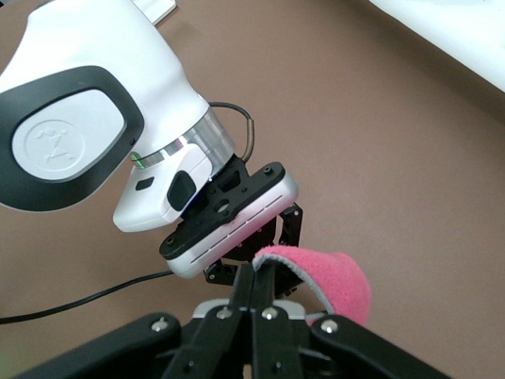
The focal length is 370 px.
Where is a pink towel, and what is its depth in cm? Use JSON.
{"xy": [333, 275], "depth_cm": 15.6}
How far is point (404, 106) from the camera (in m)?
0.66
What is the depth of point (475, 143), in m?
0.61
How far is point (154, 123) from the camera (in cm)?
30.2
